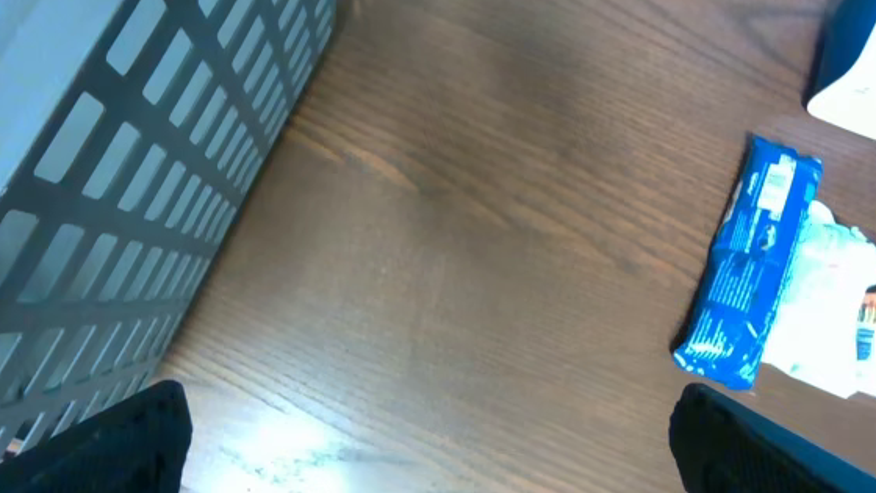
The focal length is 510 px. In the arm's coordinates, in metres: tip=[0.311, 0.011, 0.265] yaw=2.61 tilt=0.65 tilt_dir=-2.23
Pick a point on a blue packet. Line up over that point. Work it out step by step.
Blue packet: at (717, 354)
Spot straight below the gripper: (386, 350)
Error right in the image ≈ 0.238 m
Error up in the image ≈ 0.000 m
Image right, in the arm's axes = (cos(yaw), sin(yaw)) = (cos(2.61), sin(2.61)) = (-0.862, 0.507)
Image up, in the arm's axes = (-sin(yaw), cos(yaw)) = (-0.507, -0.862)
Move = error right · image right + error up · image up = 0.238 · (-0.862, 0.507) + 0.000 · (-0.507, -0.862) = (-0.205, 0.121) m
Target = tip + move = (0.311, 0.011) + (-0.205, 0.121) = (0.106, 0.132) m
Length of the move = √((-0.205)² + 0.121²) = 0.238 m
Already lined up (within 0.02 m)? 0.238 ≥ 0.02, so no
